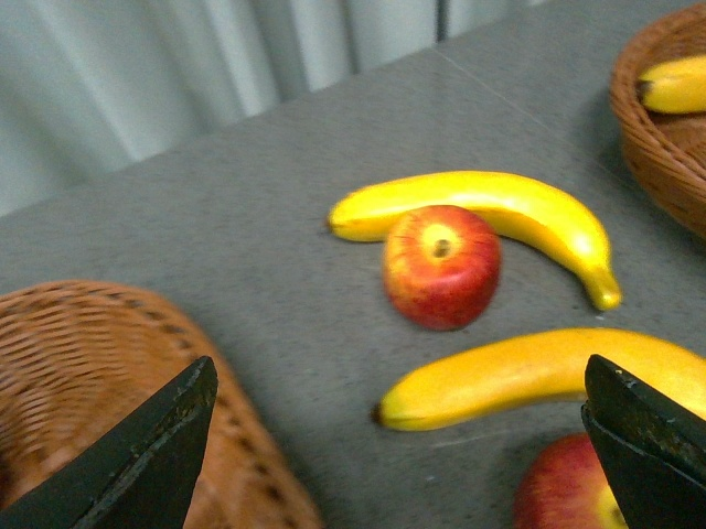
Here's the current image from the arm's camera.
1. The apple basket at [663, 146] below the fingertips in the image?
No.
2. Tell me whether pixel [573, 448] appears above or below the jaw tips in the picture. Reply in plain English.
Pixel [573, 448] appears below the jaw tips in the picture.
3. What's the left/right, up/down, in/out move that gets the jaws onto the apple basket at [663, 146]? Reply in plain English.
181 mm right, 2 mm up and 191 mm forward from the fingertips.
